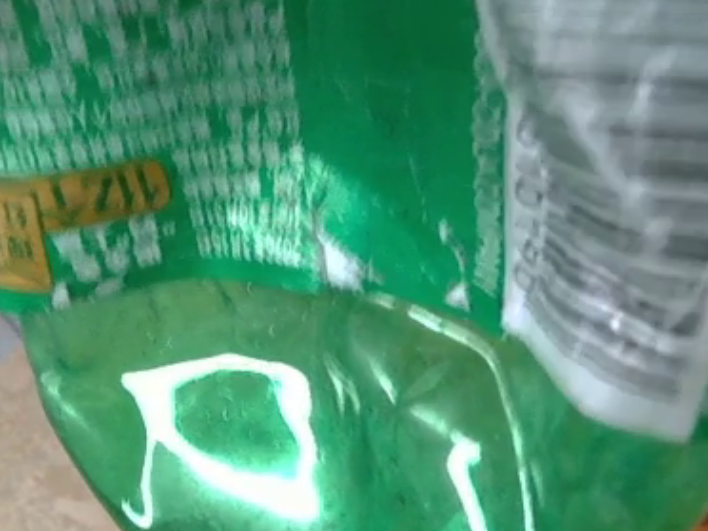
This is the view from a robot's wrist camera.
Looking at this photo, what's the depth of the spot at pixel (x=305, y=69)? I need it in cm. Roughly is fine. Its depth is about 7cm.
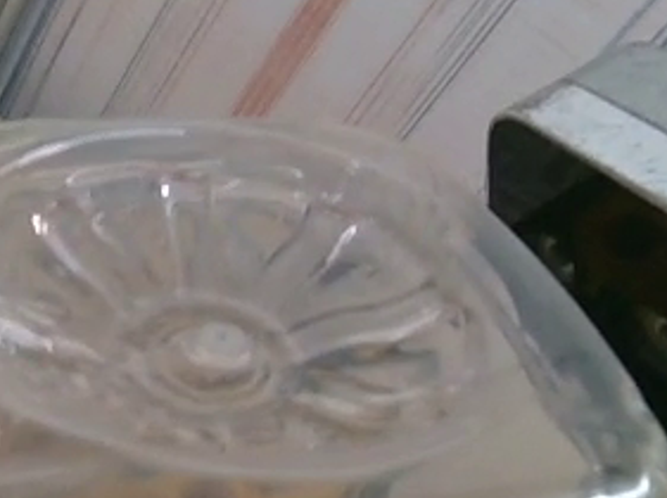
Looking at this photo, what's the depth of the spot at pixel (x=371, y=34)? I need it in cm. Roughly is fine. Its depth is about 75cm.
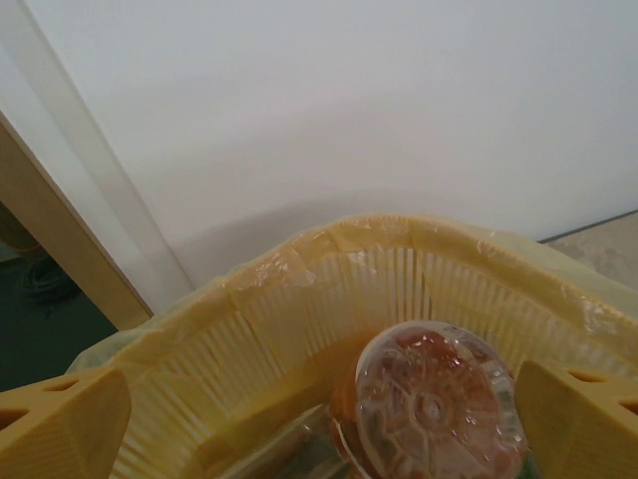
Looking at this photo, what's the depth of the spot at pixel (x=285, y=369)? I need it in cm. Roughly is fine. Its depth is about 27cm.
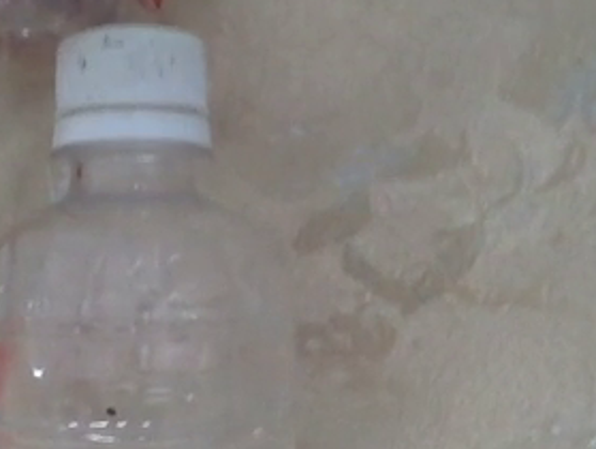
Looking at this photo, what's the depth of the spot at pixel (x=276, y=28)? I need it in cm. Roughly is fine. Its depth is about 20cm.
